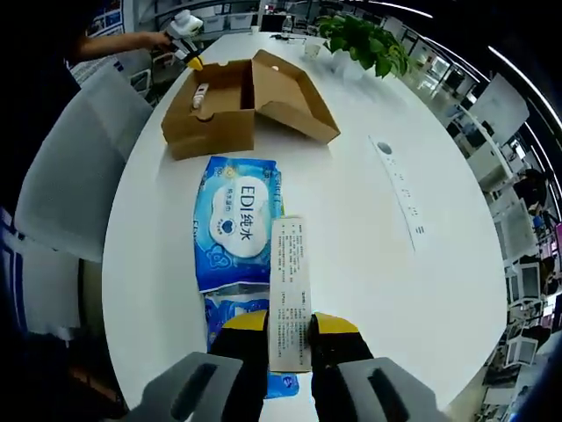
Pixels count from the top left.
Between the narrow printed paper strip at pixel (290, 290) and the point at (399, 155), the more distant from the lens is the point at (399, 155).
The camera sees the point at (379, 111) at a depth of 466 mm.
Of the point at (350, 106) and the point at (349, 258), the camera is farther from the point at (350, 106).
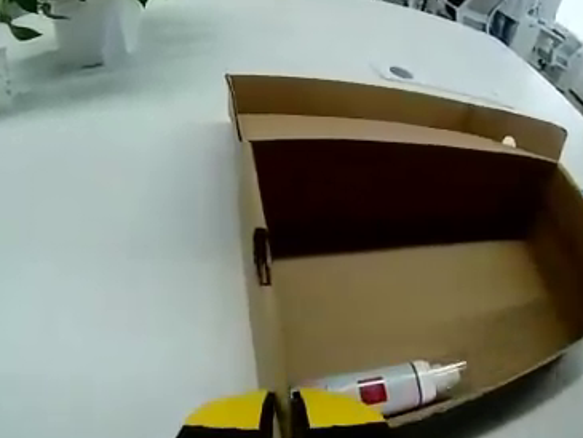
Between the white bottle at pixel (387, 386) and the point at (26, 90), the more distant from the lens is the point at (26, 90).
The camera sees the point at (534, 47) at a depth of 3062 mm.
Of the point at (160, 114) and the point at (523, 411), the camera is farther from the point at (160, 114).
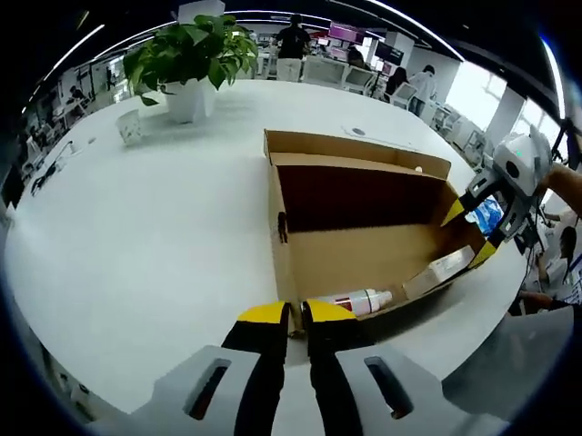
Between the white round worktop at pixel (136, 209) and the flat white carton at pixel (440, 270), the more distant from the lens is the white round worktop.
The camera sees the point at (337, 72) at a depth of 1655 mm.
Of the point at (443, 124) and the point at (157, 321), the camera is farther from the point at (443, 124).
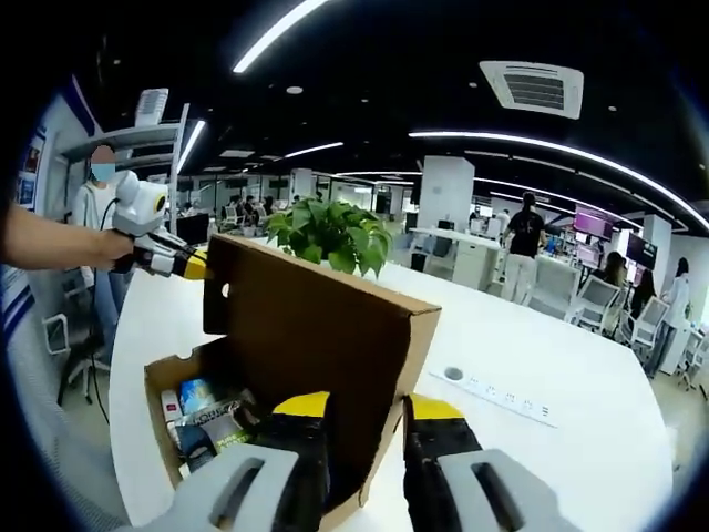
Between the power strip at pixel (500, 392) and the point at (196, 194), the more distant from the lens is the point at (196, 194).
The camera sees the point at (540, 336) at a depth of 563 mm.
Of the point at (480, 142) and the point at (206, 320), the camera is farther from the point at (480, 142).
